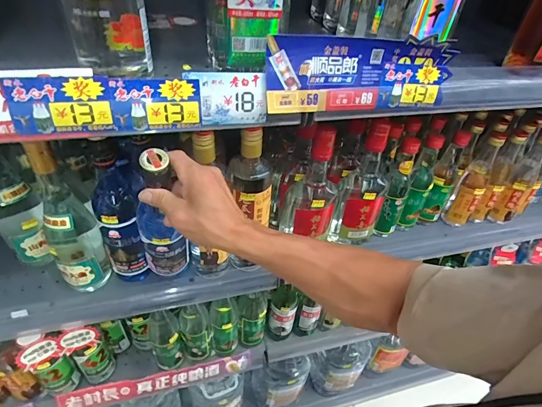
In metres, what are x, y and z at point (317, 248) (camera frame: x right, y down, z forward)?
(0.051, 0.049, 0.375)

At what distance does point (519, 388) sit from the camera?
0.706 feet

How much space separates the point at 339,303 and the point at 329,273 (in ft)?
0.12

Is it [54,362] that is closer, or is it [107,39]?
[107,39]

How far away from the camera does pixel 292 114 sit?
39.8 centimetres

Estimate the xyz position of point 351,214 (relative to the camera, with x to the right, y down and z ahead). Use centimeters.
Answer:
(14.4, 2.0, 61.5)

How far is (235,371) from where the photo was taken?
0.82 m

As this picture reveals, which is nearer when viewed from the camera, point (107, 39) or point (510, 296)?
point (510, 296)

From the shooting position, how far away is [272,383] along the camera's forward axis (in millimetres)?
964

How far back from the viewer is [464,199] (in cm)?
70.1

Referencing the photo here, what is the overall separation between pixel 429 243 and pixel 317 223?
0.28 metres

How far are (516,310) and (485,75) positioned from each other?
0.35m

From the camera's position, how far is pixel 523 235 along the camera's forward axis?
76.6cm

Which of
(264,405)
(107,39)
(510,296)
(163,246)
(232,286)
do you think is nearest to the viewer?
(510,296)

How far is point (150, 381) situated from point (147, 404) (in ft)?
0.49

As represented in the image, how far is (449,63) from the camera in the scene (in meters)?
0.44

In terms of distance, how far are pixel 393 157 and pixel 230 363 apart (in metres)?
0.60

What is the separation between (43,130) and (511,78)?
22.90 inches

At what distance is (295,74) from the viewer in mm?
380

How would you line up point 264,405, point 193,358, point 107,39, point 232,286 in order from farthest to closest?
1. point 264,405
2. point 193,358
3. point 232,286
4. point 107,39

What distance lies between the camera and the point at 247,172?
488mm

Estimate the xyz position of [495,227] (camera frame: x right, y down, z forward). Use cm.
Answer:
(48.9, 5.1, 74.2)

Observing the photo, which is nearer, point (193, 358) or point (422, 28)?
point (422, 28)
